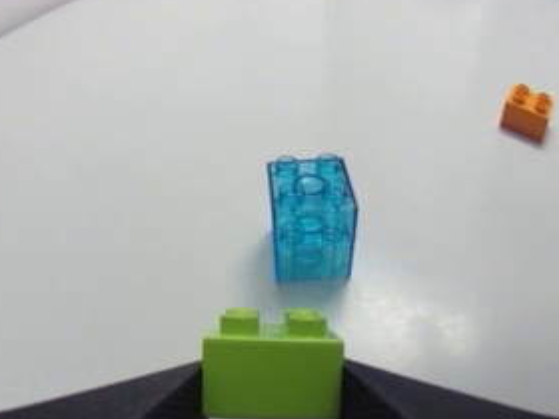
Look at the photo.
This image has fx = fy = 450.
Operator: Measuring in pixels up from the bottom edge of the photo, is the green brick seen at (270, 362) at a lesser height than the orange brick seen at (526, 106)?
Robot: Yes.
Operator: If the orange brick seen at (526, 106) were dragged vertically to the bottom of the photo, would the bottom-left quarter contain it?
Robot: No.
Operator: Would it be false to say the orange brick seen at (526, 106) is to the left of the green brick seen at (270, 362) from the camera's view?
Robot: Yes.
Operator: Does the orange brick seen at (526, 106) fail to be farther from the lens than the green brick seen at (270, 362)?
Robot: No.
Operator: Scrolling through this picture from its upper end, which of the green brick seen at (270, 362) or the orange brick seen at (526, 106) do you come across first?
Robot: The orange brick.
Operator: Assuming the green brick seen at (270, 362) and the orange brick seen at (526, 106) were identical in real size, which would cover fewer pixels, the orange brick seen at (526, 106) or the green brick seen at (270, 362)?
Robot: The orange brick.
